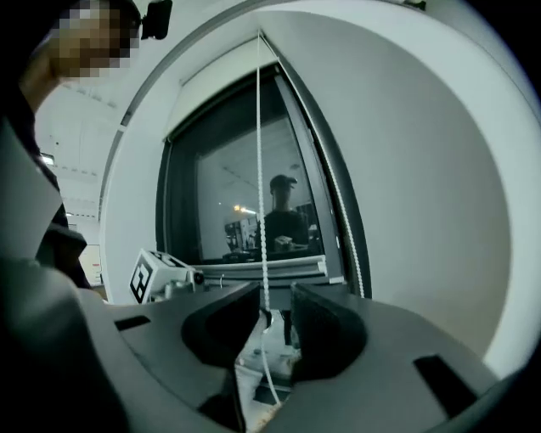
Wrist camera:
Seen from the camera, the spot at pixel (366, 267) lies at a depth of 0.205 meters.
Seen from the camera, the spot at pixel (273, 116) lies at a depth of 0.375 meters.
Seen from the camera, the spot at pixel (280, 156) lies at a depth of 0.355 meters.
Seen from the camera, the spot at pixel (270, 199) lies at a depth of 0.358 meters.
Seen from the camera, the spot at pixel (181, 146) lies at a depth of 0.576 meters.
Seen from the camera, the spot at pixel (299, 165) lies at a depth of 0.332 meters.
